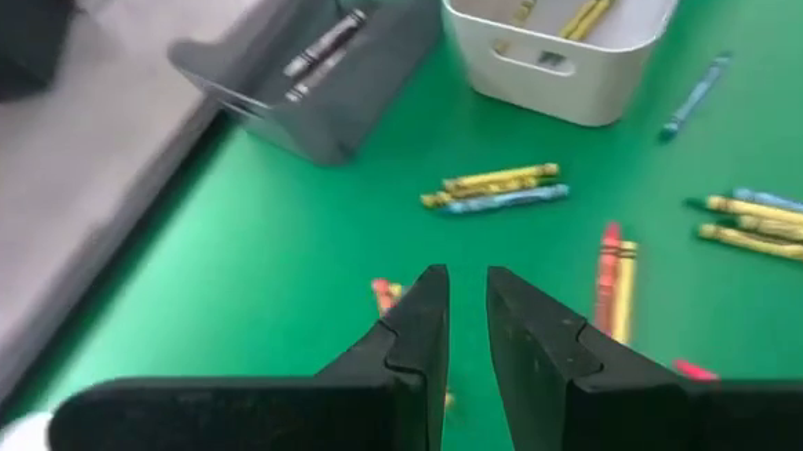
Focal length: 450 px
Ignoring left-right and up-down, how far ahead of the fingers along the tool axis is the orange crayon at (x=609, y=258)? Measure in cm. 14.6
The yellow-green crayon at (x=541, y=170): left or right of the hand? right
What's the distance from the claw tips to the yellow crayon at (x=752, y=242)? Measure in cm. 23.3
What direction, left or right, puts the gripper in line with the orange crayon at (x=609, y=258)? right
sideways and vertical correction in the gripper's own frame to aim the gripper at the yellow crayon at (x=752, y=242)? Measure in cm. 17.9 to the right, then 5.2 down
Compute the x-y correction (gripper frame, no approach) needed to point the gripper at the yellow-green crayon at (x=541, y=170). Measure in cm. 6.7 to the right, then 2.5 down
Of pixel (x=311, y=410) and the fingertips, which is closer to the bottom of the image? pixel (x=311, y=410)
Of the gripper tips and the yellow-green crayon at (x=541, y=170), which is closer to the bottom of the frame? the gripper tips
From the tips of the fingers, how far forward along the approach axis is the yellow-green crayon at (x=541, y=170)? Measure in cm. 19.9
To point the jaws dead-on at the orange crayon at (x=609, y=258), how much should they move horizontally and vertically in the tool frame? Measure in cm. 9.9 to the right, then 6.6 down
